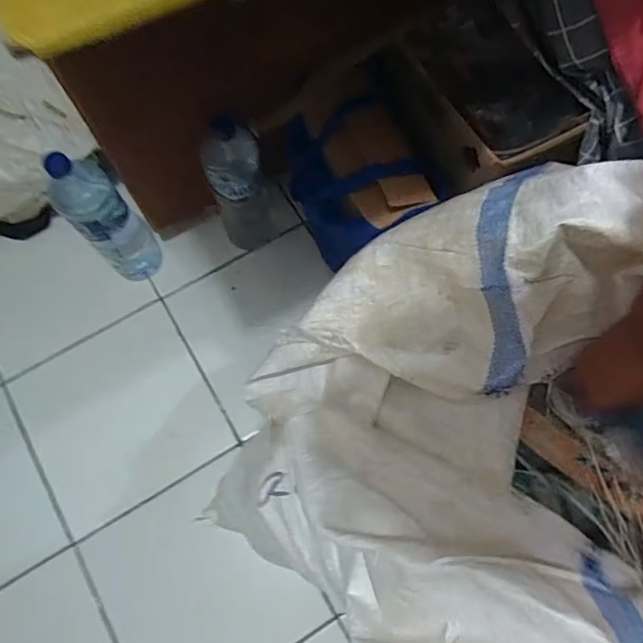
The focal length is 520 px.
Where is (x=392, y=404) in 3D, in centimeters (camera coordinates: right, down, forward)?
(8.0, 9.3, 58.5)

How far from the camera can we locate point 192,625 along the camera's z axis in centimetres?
79.8

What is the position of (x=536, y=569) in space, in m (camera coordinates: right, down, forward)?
(0.168, 0.194, 0.408)

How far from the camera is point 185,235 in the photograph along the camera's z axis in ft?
3.192

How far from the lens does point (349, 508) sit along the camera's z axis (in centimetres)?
49.3

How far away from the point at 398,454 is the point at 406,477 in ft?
0.081

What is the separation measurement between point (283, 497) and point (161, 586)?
0.936ft

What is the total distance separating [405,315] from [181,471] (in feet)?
1.575

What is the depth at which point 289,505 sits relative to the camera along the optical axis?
2.301 ft

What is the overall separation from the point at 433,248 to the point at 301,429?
0.828 feet

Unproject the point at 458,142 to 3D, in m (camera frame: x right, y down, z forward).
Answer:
(0.198, -0.258, 0.751)

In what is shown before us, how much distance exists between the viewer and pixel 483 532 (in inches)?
19.83

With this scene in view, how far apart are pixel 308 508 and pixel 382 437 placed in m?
0.109

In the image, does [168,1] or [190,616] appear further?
[190,616]

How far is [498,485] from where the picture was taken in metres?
0.529

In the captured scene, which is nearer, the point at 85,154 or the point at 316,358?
the point at 316,358

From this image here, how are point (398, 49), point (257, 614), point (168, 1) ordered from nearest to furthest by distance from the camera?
point (168, 1), point (398, 49), point (257, 614)

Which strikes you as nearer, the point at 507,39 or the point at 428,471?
the point at 428,471

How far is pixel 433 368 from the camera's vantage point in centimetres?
56.0

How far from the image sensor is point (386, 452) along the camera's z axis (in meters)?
0.537

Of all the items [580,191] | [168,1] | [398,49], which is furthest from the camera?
[398,49]

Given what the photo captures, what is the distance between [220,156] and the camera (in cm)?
71.5

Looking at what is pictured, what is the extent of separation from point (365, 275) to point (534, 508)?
0.318 metres
